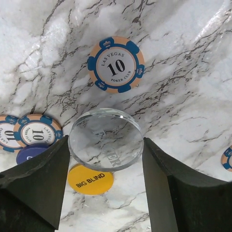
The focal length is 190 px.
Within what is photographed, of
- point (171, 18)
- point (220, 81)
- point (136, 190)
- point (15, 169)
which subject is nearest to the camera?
point (15, 169)

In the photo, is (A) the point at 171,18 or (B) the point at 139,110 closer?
(A) the point at 171,18

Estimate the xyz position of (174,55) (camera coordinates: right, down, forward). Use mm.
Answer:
(41, -42, 132)

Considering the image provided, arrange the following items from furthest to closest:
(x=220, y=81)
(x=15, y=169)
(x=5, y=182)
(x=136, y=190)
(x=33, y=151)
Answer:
(x=136, y=190) → (x=33, y=151) → (x=220, y=81) → (x=15, y=169) → (x=5, y=182)

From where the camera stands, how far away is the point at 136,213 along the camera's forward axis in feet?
0.77

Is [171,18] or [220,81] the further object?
[220,81]

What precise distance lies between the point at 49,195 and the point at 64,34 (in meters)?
0.10

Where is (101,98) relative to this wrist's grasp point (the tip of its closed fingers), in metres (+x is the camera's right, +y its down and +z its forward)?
(-0.004, -0.034, 0.000)

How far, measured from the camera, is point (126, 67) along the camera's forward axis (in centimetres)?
13.5

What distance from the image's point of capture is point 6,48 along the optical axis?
0.13m

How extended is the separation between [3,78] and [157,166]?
0.13 meters

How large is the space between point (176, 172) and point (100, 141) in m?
0.09

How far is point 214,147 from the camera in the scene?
176mm

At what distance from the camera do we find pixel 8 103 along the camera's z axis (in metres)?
0.15

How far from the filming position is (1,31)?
12.3 cm

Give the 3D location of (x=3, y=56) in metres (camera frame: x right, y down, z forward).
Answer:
(-0.079, -0.042, 0.132)

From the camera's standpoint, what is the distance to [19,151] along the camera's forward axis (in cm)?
17.2

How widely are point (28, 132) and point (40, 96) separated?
3.6 centimetres

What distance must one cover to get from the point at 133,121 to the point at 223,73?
0.247 feet

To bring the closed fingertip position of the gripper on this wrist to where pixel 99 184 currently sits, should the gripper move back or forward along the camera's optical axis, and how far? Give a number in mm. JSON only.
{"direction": "forward", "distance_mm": 50}

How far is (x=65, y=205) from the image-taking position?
0.23 metres

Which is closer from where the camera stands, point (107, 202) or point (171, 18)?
point (171, 18)

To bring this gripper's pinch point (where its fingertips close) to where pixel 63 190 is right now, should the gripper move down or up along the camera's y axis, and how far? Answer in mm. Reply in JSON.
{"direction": "down", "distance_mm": 26}

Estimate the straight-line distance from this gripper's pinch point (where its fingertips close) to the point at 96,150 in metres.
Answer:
0.02

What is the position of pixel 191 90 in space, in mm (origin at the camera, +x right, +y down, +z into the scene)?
(58, -20, 146)

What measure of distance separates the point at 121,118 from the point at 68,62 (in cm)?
5.7

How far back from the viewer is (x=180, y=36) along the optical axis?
0.12 m
